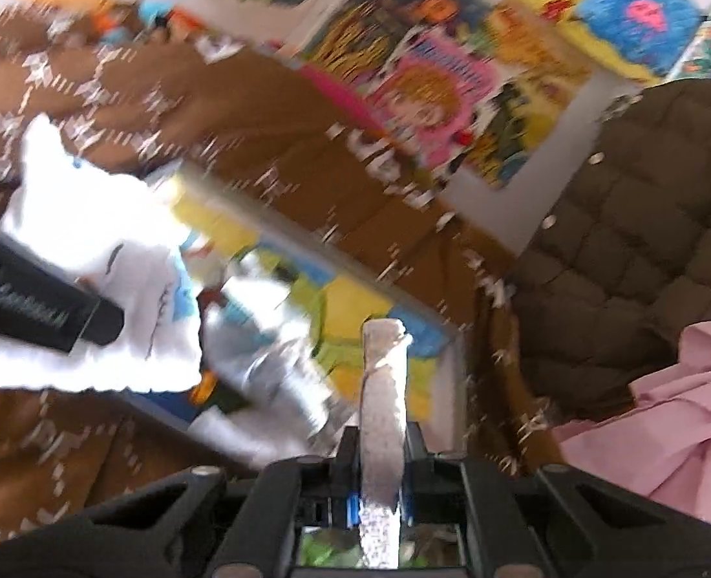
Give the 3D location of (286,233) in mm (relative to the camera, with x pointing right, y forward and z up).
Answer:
(-72, 498, 59)

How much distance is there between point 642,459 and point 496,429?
0.484 feet

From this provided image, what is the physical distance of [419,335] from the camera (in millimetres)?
514

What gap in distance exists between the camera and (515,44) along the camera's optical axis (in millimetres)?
922

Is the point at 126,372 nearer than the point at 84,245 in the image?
No

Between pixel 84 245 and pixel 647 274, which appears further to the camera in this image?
pixel 647 274

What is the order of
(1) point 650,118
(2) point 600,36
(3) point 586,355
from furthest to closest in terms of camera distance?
(2) point 600,36 → (1) point 650,118 → (3) point 586,355

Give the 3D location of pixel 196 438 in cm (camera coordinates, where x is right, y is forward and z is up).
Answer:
(-10.1, 28.0, -9.2)

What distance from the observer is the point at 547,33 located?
906mm

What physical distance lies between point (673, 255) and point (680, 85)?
33.7 cm

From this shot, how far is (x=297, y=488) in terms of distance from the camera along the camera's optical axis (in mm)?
81

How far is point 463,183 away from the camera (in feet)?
3.323

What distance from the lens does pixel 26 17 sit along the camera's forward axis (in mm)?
515

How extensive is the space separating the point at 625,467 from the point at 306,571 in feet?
1.296

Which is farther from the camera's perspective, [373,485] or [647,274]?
[647,274]

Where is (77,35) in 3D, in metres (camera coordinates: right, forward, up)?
(-0.459, 0.612, 0.423)

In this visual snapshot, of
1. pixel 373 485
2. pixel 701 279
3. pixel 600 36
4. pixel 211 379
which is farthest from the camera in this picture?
pixel 600 36

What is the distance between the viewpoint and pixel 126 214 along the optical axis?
0.555ft

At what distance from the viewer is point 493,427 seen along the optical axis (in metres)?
0.442

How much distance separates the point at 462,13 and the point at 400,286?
739 mm

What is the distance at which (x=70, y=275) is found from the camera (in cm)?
14.8

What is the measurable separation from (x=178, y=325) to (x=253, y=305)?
12.1 centimetres

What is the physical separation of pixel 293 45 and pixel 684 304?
0.912 meters
